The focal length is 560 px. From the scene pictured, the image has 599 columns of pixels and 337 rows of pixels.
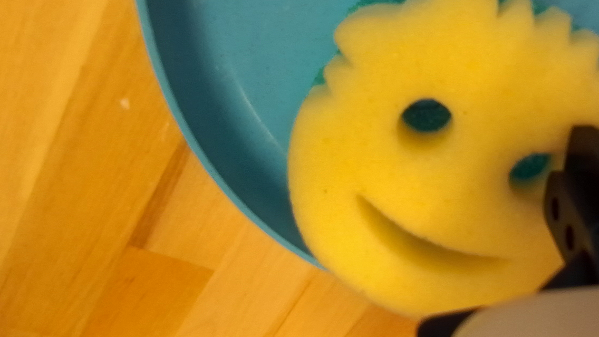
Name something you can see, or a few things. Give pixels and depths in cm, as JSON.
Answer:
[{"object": "smiling yellow sponge", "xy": [466, 75], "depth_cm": 14.0}]

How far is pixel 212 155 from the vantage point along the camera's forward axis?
0.174 metres

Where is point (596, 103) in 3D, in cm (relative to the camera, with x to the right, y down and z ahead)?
(7.8, -1.7, 13.9)

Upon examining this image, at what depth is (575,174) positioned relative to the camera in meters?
0.133

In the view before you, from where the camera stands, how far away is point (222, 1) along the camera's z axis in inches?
6.62

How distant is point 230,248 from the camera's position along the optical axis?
8.86 inches

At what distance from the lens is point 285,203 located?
0.200 meters

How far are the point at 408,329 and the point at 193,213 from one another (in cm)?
12.0

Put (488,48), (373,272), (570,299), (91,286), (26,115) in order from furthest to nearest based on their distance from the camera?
(91,286) > (26,115) > (373,272) > (488,48) > (570,299)

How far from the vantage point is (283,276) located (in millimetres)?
236

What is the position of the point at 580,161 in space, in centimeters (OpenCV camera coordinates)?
(7.1, -0.2, 13.4)

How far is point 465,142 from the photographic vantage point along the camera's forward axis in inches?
5.80

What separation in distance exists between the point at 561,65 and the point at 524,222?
0.046 metres

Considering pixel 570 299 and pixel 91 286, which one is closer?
pixel 570 299

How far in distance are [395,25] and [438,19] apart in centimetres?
1.1

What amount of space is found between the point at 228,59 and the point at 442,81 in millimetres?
69

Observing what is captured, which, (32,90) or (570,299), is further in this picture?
(32,90)

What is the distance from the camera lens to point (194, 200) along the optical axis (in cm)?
21.0
